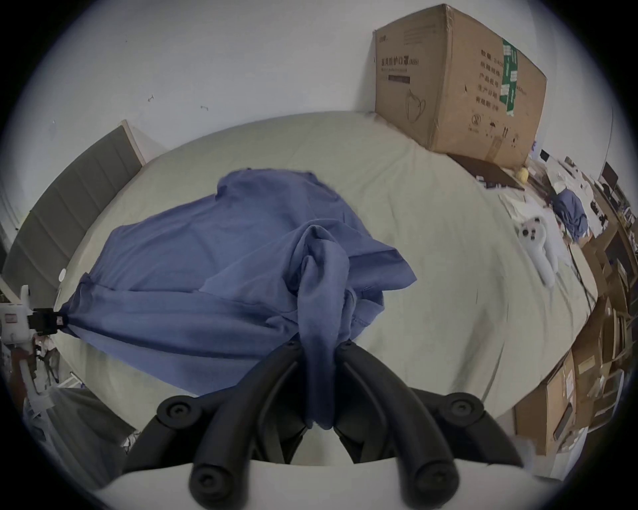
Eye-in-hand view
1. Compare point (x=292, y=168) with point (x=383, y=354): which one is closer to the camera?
point (x=383, y=354)
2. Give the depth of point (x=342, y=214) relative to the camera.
26.1 cm
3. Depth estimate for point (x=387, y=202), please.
29.2 cm
